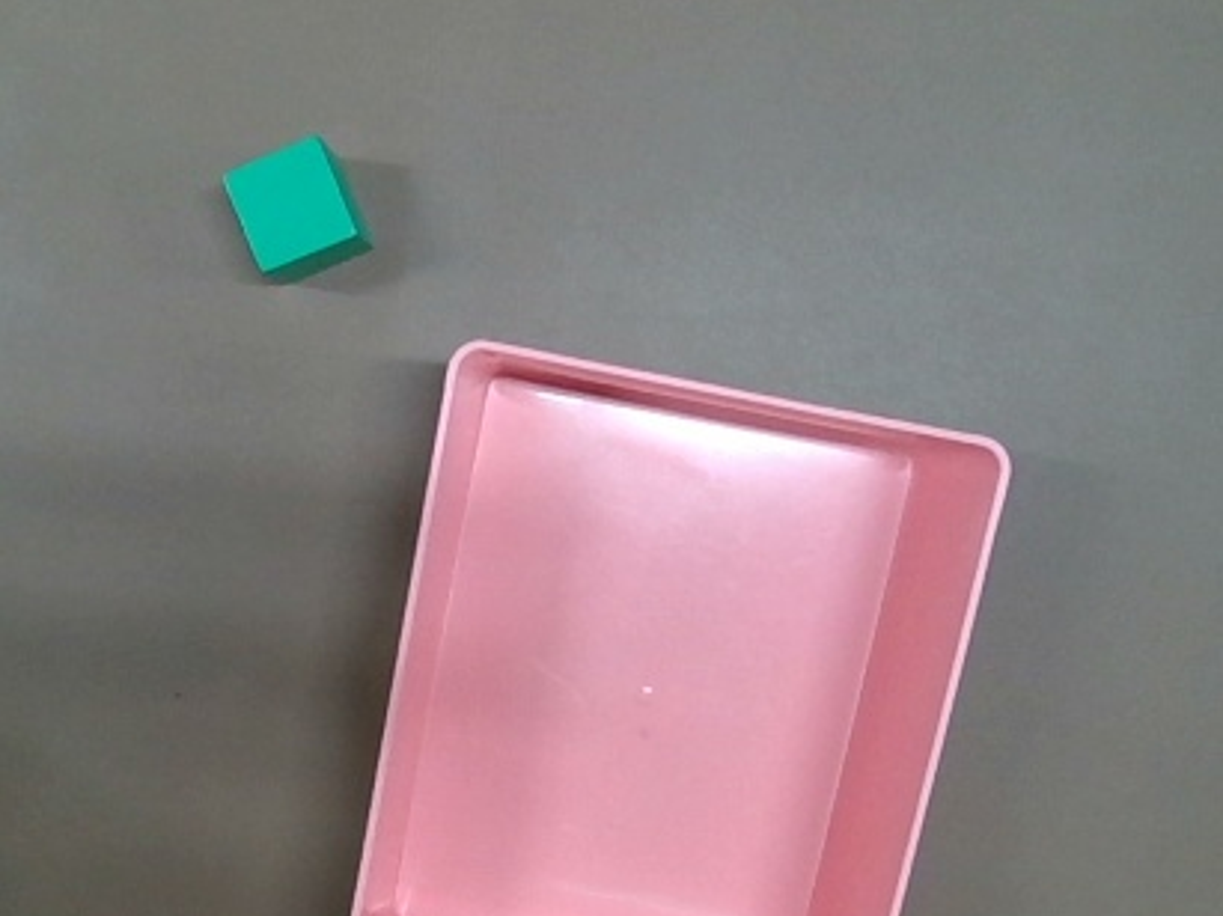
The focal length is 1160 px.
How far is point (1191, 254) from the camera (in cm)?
56.0
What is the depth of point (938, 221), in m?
0.56
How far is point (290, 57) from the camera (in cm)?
56.5
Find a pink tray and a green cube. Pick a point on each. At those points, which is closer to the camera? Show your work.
Pink tray: pixel (691, 608), depth ≈ 59.4 cm
Green cube: pixel (302, 224), depth ≈ 53.0 cm
Compare the depths: 53.0 < 59.4
Closer: green cube
